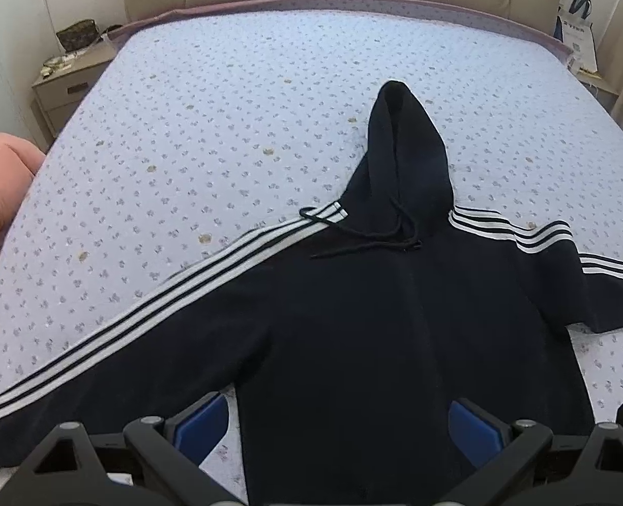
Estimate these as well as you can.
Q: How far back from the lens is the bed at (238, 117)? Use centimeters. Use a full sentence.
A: Relative to the camera, the bed at (238, 117) sits at a depth of 78.3 centimeters.
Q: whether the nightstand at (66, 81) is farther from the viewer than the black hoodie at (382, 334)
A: yep
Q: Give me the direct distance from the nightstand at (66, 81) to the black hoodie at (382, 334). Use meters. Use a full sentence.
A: The distance of the nightstand at (66, 81) from the black hoodie at (382, 334) is about 1.605 meters.
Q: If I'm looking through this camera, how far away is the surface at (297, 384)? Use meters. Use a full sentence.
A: The estimated depth of the surface at (297, 384) from the camera is 0.445 meters.
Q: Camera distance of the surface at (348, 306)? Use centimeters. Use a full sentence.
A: The range from the camera to the surface at (348, 306) is 50.9 centimeters.
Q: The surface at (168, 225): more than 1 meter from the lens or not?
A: nope
